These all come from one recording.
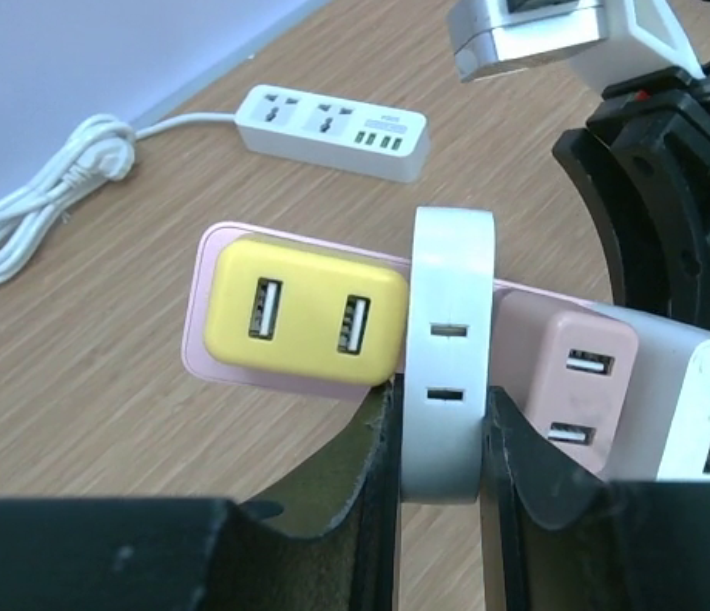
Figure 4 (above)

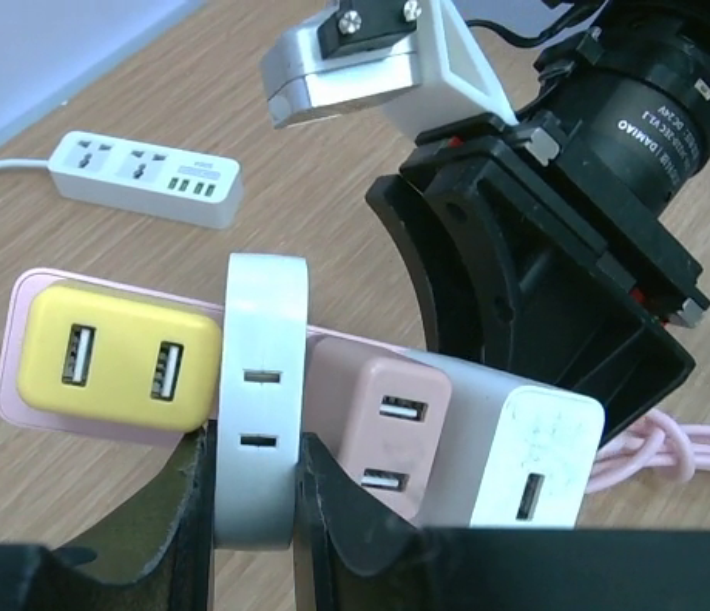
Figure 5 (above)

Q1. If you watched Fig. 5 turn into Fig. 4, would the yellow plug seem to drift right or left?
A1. right

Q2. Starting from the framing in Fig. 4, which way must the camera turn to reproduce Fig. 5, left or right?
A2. right

